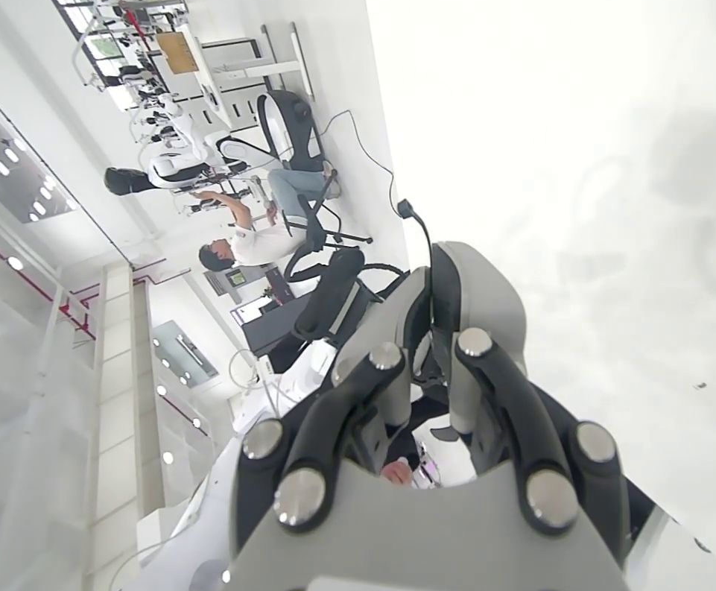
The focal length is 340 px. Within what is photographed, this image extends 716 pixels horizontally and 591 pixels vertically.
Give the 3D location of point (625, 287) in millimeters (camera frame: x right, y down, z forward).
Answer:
(232, -6, 246)

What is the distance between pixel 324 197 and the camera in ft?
9.07

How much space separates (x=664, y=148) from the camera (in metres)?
0.17

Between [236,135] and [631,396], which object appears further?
[236,135]

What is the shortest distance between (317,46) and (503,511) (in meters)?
2.55

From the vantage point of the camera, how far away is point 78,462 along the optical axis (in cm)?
503.9

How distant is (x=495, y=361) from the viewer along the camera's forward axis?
0.08 m

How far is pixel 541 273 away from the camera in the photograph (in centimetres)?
33.1

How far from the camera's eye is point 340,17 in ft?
5.44

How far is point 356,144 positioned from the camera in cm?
218.9

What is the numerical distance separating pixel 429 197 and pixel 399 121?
114 mm

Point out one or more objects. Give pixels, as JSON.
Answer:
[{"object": "zip tie", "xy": [406, 209]}]

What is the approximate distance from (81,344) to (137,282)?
110.1 cm

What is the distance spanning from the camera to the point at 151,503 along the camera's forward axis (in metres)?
4.84

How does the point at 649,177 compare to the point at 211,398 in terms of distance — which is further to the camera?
the point at 211,398

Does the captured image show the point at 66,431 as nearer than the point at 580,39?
No

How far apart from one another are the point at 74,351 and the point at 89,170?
2.60 meters

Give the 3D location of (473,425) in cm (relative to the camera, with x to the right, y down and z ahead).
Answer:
(3.2, 3.5, 8.8)
